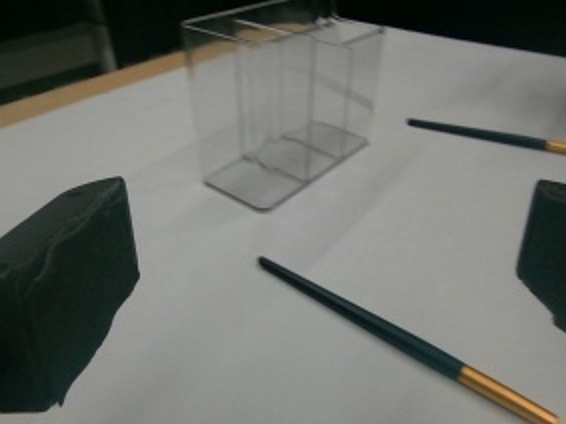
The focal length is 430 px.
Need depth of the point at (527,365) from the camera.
around 17.8 centimeters

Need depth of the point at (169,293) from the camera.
around 21.2 centimeters

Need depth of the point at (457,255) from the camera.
around 23.4 centimeters

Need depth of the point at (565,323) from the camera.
around 8.0 centimeters

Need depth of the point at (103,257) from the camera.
around 7.2 centimeters

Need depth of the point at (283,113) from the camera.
around 23.7 centimeters

